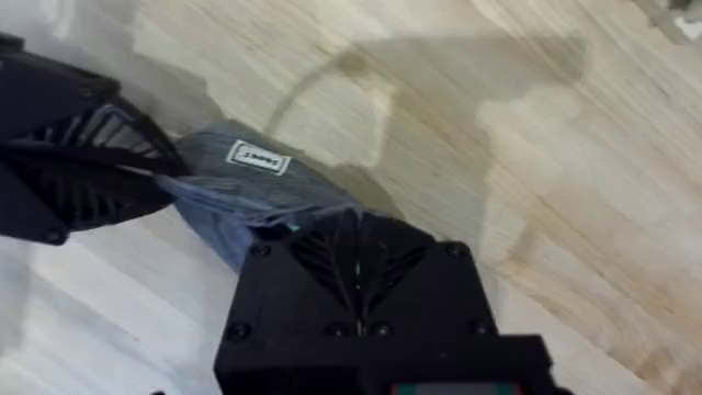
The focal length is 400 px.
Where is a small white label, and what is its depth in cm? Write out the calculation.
Location: (249, 155)
Edge pixels: (230, 150), (287, 165)
Apparent size = √((287 - 230)² + (165 - 150)²) = 59 px
True size ≈ 3.8 cm
Depth = focal length · true size / apparent size = 400 · 3.8 / 59 = 25.8 cm
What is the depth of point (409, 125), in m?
0.287
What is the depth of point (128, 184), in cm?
22.3
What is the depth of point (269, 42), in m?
0.280
